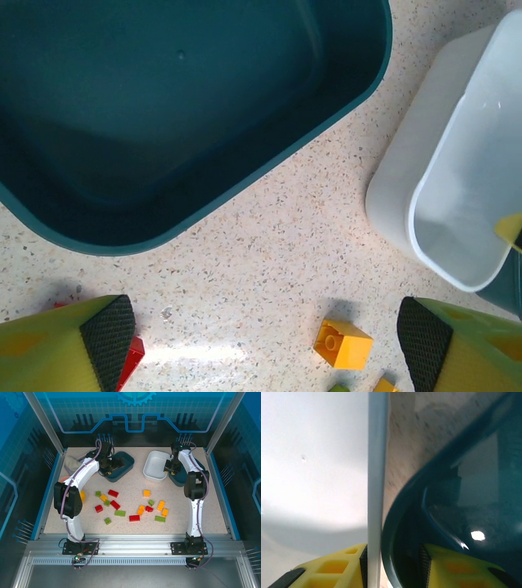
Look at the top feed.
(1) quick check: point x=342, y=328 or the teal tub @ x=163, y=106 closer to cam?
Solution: The teal tub @ x=163, y=106 is the nearer one.
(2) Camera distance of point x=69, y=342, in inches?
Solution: It's roughly 2.5 in from the lens.
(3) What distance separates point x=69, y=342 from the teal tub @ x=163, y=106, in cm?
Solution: Approximately 17.7 cm.
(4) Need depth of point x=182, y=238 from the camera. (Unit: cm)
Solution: It's roughly 23.6 cm from the lens.
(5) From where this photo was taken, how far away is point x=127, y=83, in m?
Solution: Roughly 0.202 m.
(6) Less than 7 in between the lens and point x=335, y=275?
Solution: no
